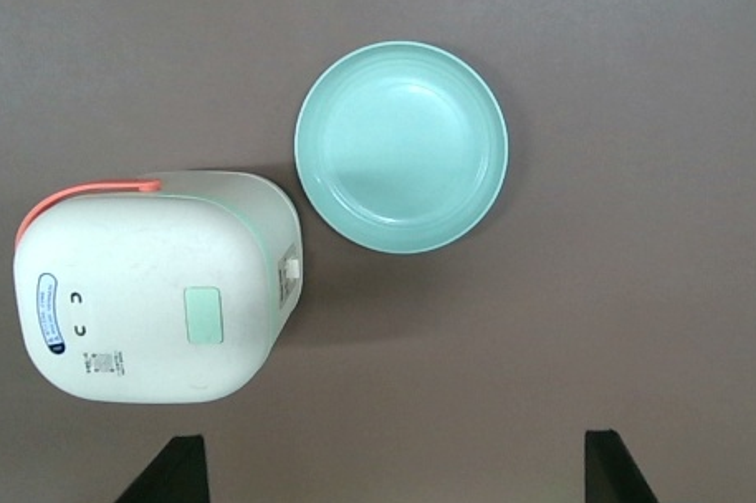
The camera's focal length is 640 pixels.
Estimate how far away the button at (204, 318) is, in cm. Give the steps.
Actual size: about 4.2 cm
Edge pixels: (204, 288), (204, 343)
Size in pixels = 343 - 288 = 55 px
Distance from the camera = focal length * actual size / size in pixels = 640 * 4.2 / 55 = 48.9 cm
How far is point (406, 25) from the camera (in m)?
0.597
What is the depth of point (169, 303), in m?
0.464
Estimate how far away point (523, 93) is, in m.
0.609
